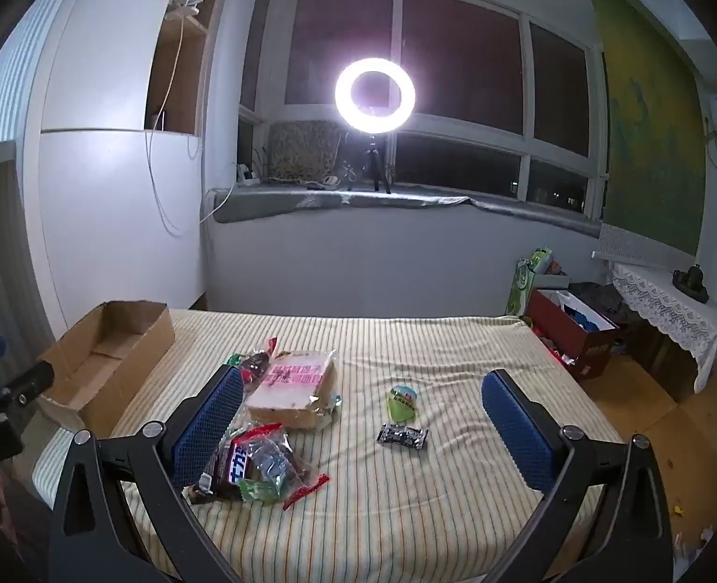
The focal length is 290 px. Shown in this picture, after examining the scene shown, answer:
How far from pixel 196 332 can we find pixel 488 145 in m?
1.744

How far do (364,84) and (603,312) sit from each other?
3.661 ft

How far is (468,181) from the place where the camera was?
1546mm

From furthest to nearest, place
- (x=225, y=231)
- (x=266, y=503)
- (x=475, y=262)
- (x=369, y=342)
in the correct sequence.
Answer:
(x=475, y=262) → (x=225, y=231) → (x=369, y=342) → (x=266, y=503)

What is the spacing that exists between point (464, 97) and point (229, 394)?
1846mm

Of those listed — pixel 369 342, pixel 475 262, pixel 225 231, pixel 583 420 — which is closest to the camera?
pixel 583 420

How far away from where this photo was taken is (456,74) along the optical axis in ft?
4.192

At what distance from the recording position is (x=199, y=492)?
18.2 cm

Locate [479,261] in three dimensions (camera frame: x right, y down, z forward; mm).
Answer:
(419, -101, 931)

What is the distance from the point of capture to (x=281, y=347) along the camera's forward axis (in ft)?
1.405

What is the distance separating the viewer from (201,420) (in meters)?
0.073

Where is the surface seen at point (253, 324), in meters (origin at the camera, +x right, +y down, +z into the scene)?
(-0.183, 0.058, 0.480)

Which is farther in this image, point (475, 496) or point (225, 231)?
point (225, 231)

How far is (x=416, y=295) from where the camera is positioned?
0.969 meters

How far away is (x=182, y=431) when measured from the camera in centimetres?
6.5

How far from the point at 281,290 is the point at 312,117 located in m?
1.009

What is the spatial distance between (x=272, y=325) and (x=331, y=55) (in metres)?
1.567

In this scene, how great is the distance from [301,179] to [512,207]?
1.018 m

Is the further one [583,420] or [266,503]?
[583,420]

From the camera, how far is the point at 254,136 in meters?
1.332

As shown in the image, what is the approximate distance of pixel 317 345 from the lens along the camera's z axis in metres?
0.438

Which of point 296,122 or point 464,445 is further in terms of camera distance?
point 296,122

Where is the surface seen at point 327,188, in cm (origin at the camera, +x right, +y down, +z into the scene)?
(-11.4, -37.5, 100.3)
